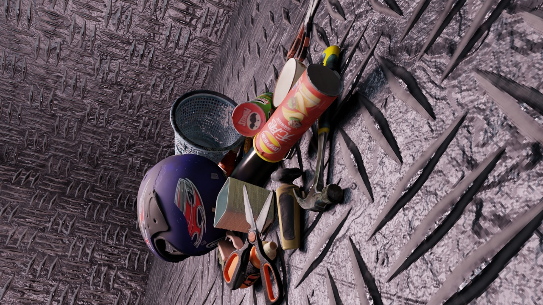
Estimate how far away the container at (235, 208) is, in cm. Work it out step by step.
Edges: (215, 207), (274, 207)
Real size parallel to the image plane ≈ 13.0 cm
Size in the image = 274 - 215 = 59 px
Focal length ≈ 390 px
Depth = focal length * real size / size in the image = 390 * 13.0 / 59 = 85.9 cm
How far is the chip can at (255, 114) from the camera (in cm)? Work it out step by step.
Edges: (233, 126), (274, 107)
Real size parallel to the image plane ≈ 10.3 cm
Size in the image = sqrt((274 - 233)^2 + (126 - 107)^2) = 45 px
Depth = focal length * real size / size in the image = 390 * 10.3 / 45 = 89.3 cm
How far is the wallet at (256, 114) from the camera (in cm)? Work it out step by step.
Edges: (271, 93), (245, 136)
Real size parallel to the image plane ≈ 14.9 cm
Size in the image = sqrt((271 - 245)^2 + (136 - 93)^2) = 50 px
Depth = focal length * real size / size in the image = 390 * 14.9 / 50 = 116.2 cm
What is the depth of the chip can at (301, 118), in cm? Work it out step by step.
Edges: (333, 70), (259, 154)
Real size parallel to the image plane ≈ 20.0 cm
Size in the image = sqrt((333 - 259)^2 + (154 - 70)^2) = 112 px
Depth = focal length * real size / size in the image = 390 * 20.0 / 112 = 69.6 cm
